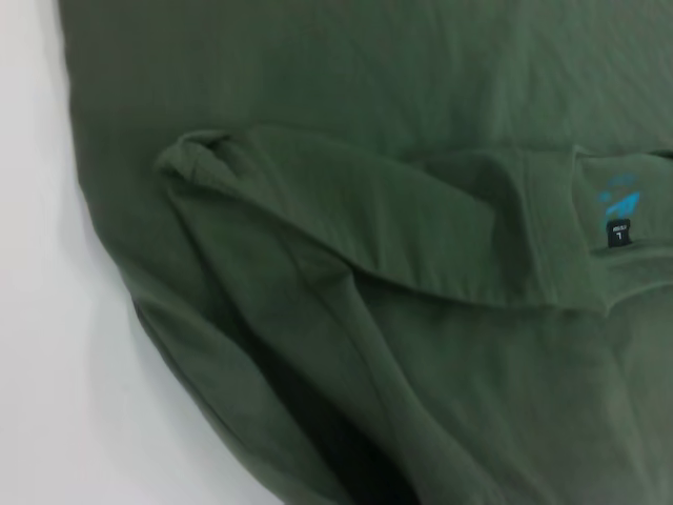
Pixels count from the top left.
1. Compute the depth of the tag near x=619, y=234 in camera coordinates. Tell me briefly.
Maybe 14.0 in.
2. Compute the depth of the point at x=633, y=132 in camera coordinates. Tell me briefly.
Maybe 15.4 in.
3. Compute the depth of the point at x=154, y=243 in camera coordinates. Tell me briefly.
Maybe 9.0 in.
